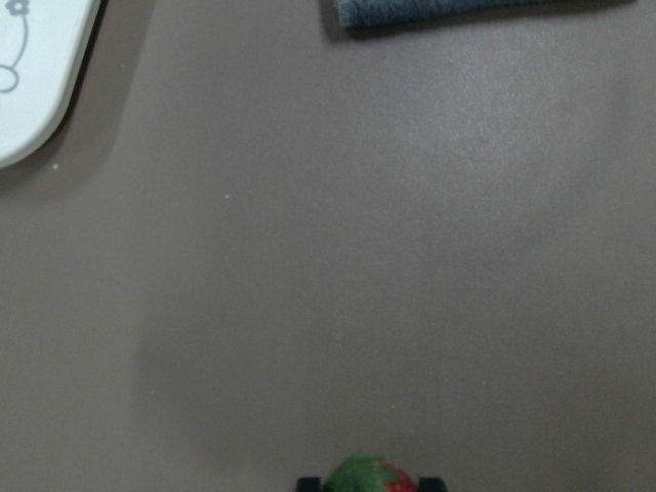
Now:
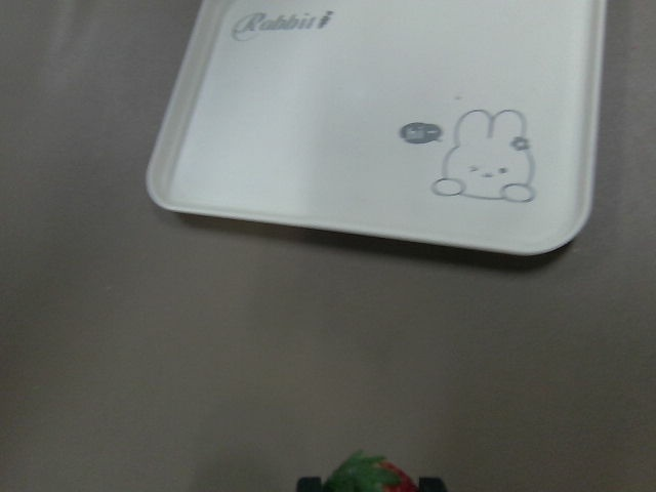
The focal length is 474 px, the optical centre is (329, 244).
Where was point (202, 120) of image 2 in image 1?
out of view
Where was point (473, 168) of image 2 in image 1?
out of view
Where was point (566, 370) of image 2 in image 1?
[17, 336]
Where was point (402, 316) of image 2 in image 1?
out of view
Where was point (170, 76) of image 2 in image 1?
out of view
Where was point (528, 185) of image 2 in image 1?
[17, 69]
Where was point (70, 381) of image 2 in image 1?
out of view
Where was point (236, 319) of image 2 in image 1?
out of view
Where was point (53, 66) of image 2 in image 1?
out of view
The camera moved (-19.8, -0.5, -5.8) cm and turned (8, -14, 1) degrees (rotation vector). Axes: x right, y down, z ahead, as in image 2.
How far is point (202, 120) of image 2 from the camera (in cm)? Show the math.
In image 1: out of view, so can't triangulate
Depth ≈ 38.3 cm
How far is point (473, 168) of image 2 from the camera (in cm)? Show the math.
In image 1: out of view, so can't triangulate
Depth ≈ 30.1 cm
